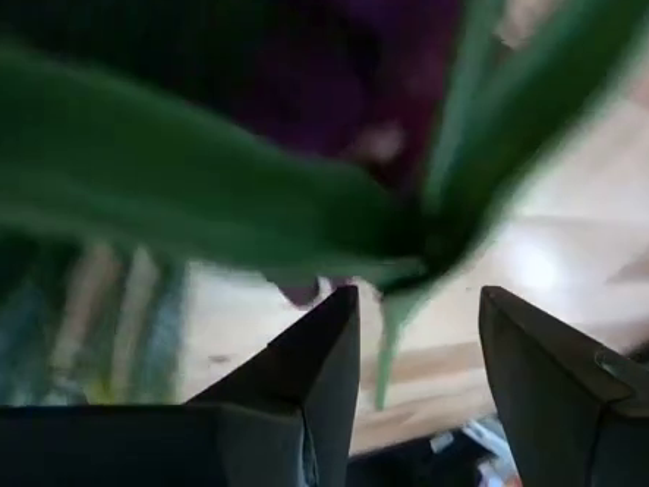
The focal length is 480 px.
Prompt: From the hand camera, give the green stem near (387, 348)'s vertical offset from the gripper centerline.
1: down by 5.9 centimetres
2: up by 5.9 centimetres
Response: 1: down by 5.9 centimetres

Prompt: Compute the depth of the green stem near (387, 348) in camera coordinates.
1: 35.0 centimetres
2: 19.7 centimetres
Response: 2: 19.7 centimetres

